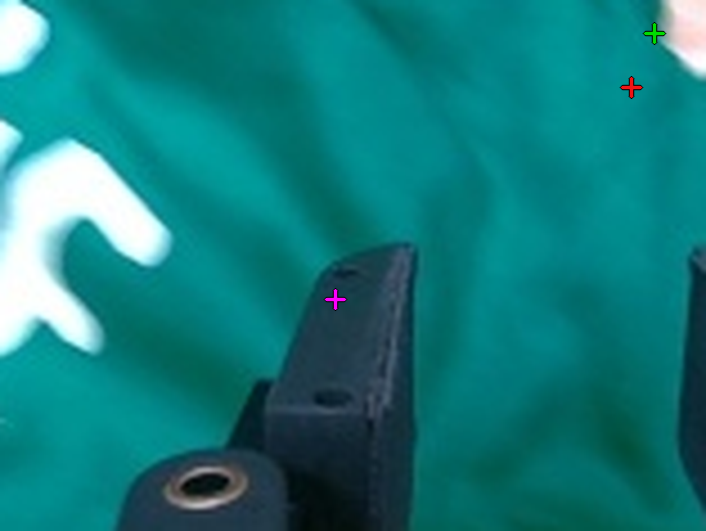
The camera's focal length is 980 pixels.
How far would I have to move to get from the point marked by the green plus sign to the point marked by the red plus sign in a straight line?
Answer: Approximately 1.8 centimetres
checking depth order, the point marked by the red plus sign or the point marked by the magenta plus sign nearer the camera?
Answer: The point marked by the magenta plus sign
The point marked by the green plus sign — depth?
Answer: Approximately 18.4 centimetres
